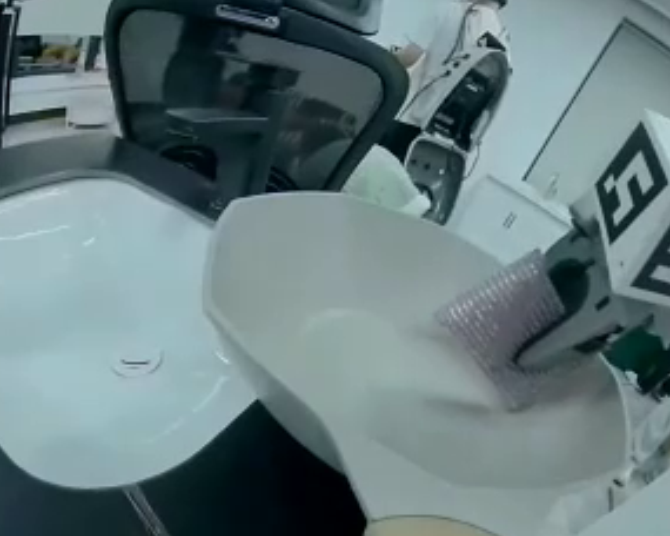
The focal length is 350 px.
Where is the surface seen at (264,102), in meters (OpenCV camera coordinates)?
(-0.082, -0.183, 0.416)

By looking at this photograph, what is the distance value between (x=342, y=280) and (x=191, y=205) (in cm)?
25.7

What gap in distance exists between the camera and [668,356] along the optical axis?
6.463 feet

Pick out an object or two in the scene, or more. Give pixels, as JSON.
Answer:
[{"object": "black office chair", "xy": [259, 50]}]

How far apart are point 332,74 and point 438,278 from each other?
416 millimetres

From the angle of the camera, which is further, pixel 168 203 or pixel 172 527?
pixel 168 203

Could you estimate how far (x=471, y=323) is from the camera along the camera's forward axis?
0.837ft

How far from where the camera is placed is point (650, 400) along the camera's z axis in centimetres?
205.0

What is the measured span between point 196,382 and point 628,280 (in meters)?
0.44

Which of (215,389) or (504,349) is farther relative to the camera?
(215,389)

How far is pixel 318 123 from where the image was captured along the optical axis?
659mm

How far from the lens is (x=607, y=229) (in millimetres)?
168

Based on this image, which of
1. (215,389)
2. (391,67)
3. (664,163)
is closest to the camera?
(664,163)

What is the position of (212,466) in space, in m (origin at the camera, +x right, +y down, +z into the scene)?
(-0.075, 0.105, 0.185)

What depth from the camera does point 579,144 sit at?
2.75 meters

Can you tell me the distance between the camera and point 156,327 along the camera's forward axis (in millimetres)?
465

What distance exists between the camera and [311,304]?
31.4 cm

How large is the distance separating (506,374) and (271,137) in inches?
14.48
